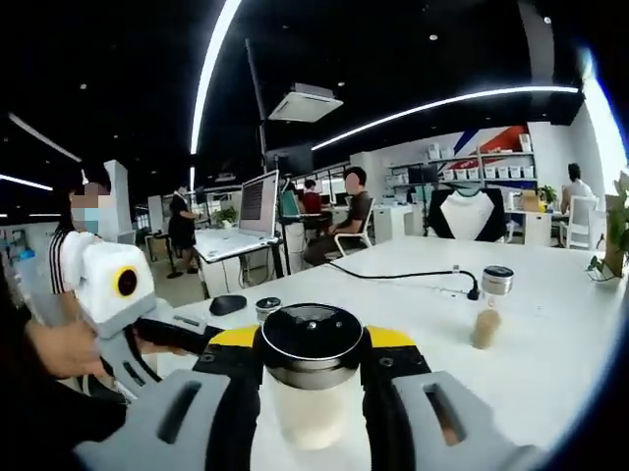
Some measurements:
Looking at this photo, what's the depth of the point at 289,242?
219 cm.

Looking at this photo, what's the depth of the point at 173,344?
14 cm.

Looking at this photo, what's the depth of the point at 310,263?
211 cm.

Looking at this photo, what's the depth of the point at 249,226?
88 cm.

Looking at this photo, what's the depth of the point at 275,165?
195 cm.

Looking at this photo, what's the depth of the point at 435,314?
34 cm.

